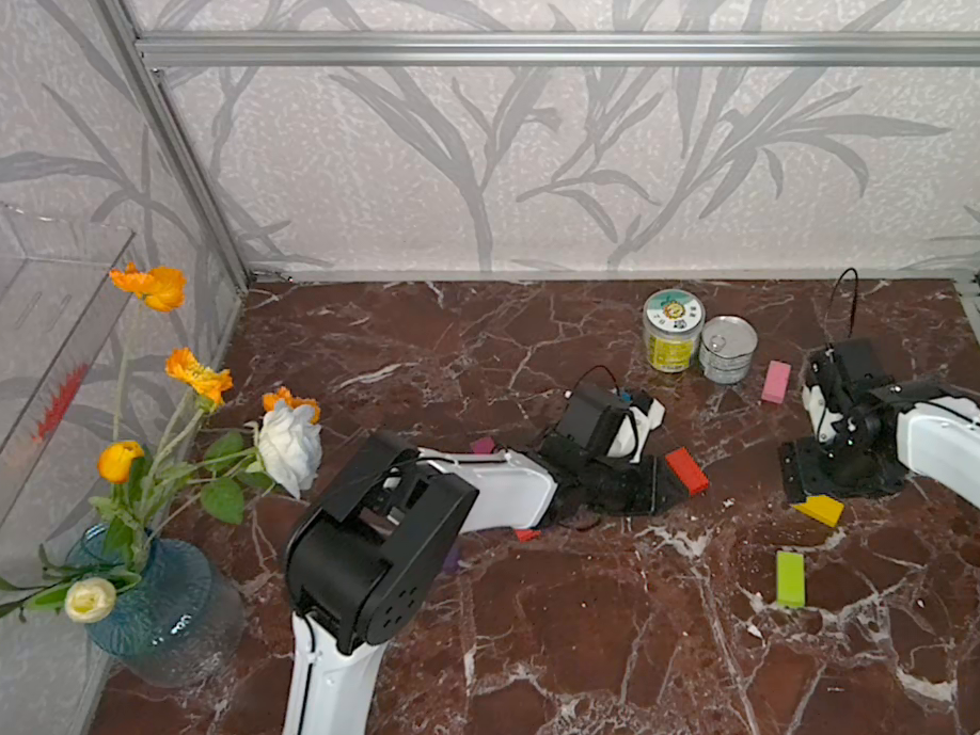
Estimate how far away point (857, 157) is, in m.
1.115
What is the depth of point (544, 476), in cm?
72.5
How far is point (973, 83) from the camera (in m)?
1.030
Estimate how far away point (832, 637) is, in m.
0.879
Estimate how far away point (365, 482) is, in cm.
56.3
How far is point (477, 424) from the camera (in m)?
1.065
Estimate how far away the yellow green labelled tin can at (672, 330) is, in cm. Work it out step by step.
Real span: about 12.6 cm
Endpoints: (672, 285), (672, 374)
Span in the image = 374 - 285 = 89 px
Focal length: about 790 px
Depth = focal length * real span / span in the image = 790 * 12.6 / 89 = 111.8 cm
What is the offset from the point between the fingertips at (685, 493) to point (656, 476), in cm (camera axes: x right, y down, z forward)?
-4.5, -3.6, -9.2
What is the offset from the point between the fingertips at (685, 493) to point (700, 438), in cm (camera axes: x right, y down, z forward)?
3.2, -5.5, 9.1
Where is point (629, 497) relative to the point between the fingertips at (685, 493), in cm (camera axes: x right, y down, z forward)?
-7.4, -1.2, -8.7
